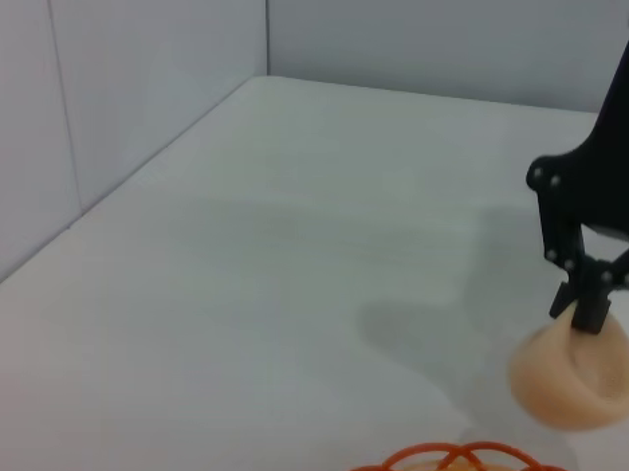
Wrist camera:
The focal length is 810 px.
### Along the camera's depth axis, how much farther is point (412, 285) than point (622, 122)?
A. 127 mm B. 85 mm C. 190 mm
C

### Give me the range from the camera to point (357, 0).
A. 536 mm B. 836 mm
B

### Estimate the camera's range to point (502, 271).
A. 2688 mm B. 571 mm C. 1239 mm D. 5835 mm
B

### Give the depth of point (199, 260) relative to the camera.
A. 2535 mm B. 939 mm C. 1543 mm D. 571 mm
D

